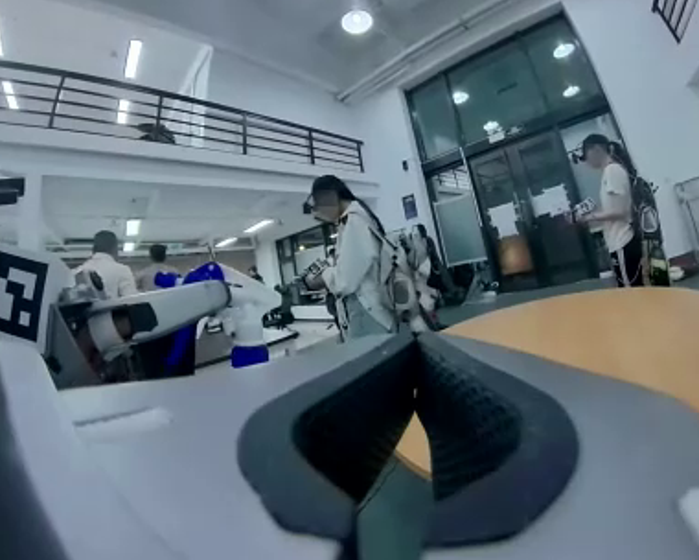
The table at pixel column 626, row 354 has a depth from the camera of 0.39 m.
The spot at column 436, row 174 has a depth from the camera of 3.82 m.
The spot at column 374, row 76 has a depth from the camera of 3.60 m.
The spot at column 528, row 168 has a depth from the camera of 2.82 m.
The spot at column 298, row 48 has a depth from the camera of 3.36 m.
